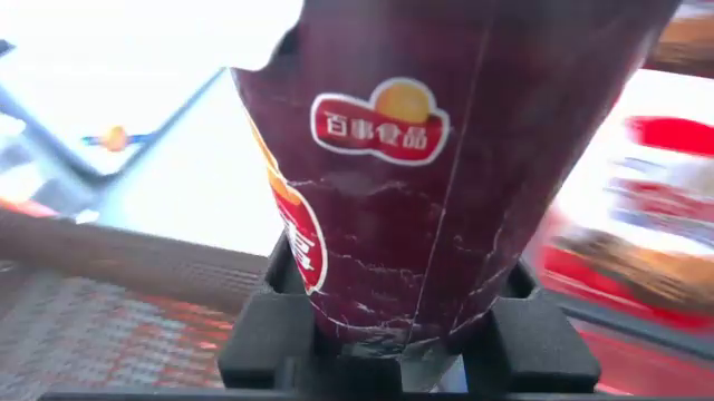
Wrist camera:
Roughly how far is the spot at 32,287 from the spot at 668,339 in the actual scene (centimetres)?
Approx. 62.1 centimetres.
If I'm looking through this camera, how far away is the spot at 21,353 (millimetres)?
Approx. 389 millimetres.
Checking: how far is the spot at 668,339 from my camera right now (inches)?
Approx. 8.7 inches.
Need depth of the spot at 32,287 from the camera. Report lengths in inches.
Approx. 17.1 inches.
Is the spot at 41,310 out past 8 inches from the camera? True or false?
True.
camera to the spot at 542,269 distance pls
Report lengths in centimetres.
Approx. 23.2 centimetres.
